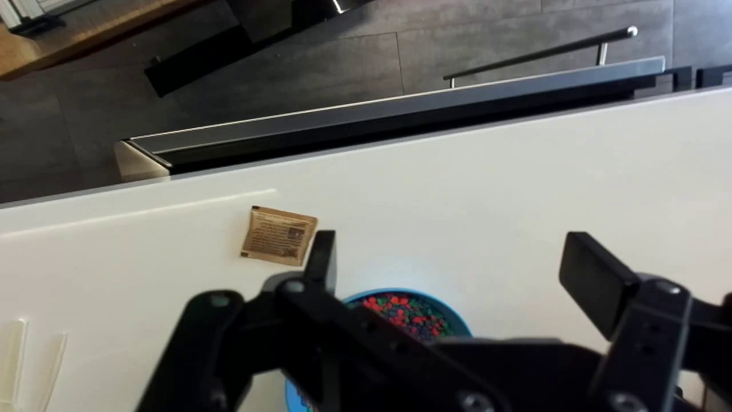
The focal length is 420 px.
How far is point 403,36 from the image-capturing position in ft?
4.215

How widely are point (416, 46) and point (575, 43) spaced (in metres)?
0.715

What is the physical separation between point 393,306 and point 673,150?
362mm

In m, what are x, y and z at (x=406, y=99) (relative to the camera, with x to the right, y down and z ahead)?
(0.043, -0.125, 0.481)

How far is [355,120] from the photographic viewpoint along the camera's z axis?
471 mm

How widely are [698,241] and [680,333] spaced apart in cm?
50.9

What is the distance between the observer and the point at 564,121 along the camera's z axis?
45.0cm

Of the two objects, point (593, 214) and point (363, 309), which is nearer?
point (363, 309)

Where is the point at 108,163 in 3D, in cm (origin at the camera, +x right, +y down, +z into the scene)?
(-75.2, -12.6, 121.0)

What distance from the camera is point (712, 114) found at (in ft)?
1.546

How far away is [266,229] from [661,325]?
343 mm

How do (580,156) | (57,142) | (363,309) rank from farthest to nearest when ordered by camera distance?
(57,142) > (580,156) > (363,309)

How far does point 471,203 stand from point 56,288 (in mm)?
401

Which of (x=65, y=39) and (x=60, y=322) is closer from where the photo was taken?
(x=60, y=322)

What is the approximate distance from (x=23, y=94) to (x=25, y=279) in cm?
105.3

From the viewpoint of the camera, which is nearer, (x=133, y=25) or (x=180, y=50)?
(x=133, y=25)

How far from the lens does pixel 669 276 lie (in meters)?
0.490

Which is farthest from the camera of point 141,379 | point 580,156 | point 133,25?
point 133,25

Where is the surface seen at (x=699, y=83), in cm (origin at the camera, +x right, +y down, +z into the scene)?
(47.3, -17.8, 60.1)

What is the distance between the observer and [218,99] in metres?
1.230

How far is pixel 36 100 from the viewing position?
1.144 m

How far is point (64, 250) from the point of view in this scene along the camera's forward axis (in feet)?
1.236

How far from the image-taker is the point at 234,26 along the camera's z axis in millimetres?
1182
